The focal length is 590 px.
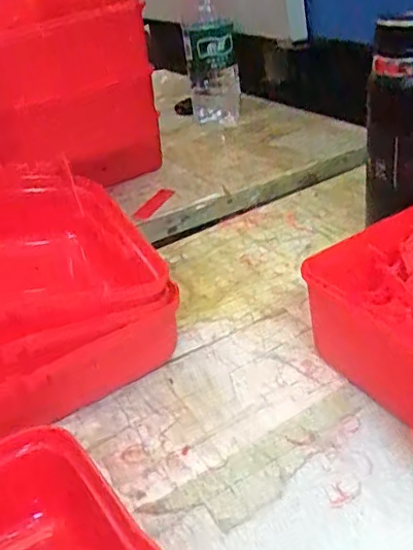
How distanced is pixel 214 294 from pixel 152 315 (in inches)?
6.38

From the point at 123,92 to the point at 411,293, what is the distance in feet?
1.295

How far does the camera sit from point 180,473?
16.87 inches

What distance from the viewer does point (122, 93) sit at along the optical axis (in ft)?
2.236

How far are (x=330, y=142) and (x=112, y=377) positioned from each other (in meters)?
0.564

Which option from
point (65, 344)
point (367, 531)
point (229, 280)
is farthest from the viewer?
point (229, 280)

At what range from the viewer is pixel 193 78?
1.022 metres

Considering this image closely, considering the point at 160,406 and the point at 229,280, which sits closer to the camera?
the point at 160,406

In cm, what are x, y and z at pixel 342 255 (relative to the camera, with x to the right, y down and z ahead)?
(11.7, -1.7, 51.2)

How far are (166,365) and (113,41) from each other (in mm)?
335

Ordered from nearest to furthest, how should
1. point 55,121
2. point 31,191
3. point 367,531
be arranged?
point 367,531 < point 31,191 < point 55,121

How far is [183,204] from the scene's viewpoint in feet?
2.535

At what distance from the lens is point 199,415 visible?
18.70 inches

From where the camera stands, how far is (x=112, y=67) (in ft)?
2.064

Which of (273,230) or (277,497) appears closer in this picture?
(277,497)

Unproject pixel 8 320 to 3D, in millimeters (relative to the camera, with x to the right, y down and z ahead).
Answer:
(-134, 31, 401)

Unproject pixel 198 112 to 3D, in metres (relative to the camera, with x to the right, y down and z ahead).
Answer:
(-0.015, -0.301, 1.086)

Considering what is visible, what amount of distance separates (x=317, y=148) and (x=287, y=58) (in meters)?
0.315

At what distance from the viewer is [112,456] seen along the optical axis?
0.447 m

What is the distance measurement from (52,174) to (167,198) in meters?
0.223

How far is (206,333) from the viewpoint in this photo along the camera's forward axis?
22.22 inches

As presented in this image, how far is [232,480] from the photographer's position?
0.418 meters
